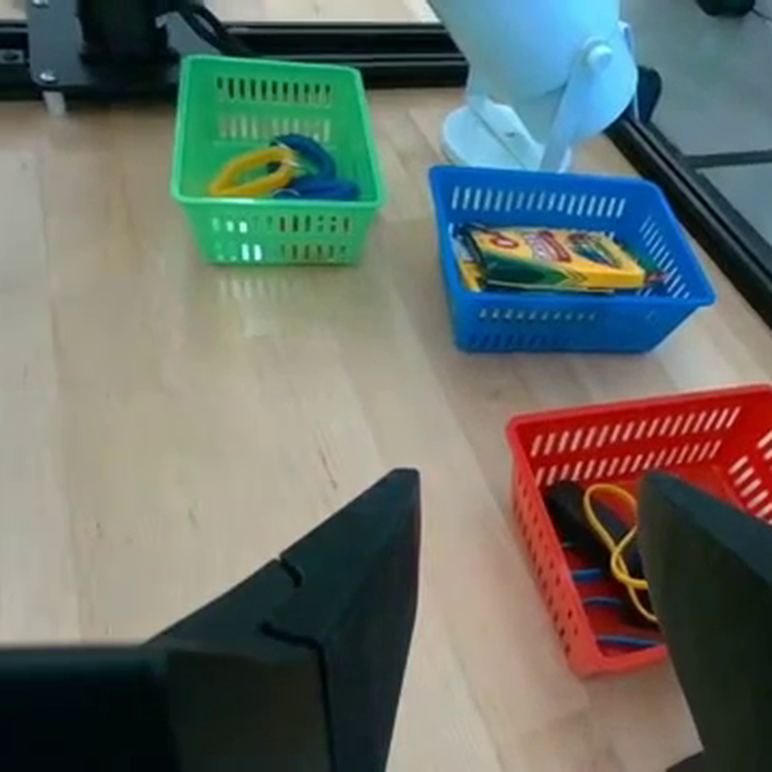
Does the TCP fall short of the crayon box at (562, 258) after 40cm along its heading? Yes or no?
No
Looking down the gripper's axis, how far ahead of the tips is the red basket at (728, 449) (cm)? Tell me briefly.
Close to 24cm.
With respect to the gripper, is the red basket at (728, 449) located on the left or on the right? Tell me briefly.
The red basket at (728, 449)? right.
So is the crayon box at (562, 258) left of the fingers, or right of them? Tell me briefly.
Easy: right.
